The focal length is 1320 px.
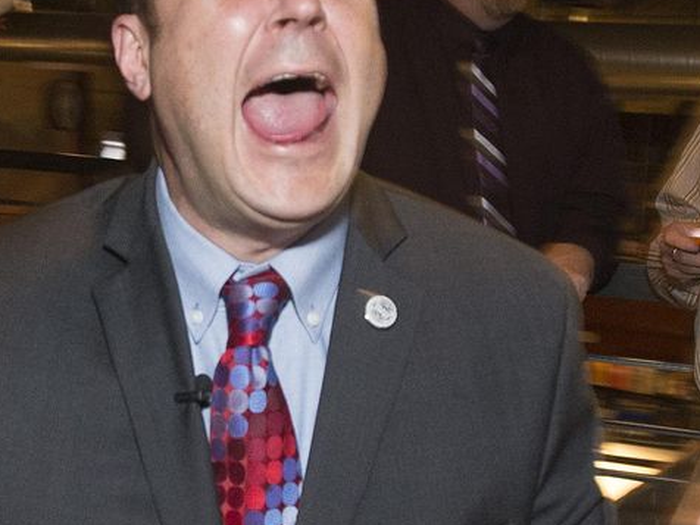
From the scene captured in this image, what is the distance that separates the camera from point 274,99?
57.4 inches

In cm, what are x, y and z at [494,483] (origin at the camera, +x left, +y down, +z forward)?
(-15, 22, 131)

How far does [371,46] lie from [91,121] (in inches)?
460

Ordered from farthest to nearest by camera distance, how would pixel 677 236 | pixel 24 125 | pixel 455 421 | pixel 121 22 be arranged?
1. pixel 24 125
2. pixel 677 236
3. pixel 121 22
4. pixel 455 421

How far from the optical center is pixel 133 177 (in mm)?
1567

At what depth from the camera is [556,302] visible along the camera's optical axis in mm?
1450

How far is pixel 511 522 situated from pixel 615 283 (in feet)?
5.85

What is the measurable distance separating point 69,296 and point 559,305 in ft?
1.72

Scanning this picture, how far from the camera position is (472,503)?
1.30m

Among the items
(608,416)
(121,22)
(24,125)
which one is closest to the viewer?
(121,22)

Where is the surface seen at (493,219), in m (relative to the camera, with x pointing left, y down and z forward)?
(-0.30, -0.09, 2.71)

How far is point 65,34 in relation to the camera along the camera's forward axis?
11901 millimetres

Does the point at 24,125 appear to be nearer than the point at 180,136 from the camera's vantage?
No

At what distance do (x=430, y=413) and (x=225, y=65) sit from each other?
423 mm

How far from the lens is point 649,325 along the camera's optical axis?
28.5ft

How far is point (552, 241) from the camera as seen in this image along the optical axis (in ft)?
9.17

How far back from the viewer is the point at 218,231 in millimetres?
1480

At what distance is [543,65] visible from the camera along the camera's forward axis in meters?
2.86

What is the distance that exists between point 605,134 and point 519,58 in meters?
0.25

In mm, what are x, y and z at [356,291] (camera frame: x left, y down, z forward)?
(-7, 31, 1368)

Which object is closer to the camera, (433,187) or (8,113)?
(433,187)

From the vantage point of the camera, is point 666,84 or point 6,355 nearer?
point 6,355

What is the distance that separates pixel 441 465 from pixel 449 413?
54mm
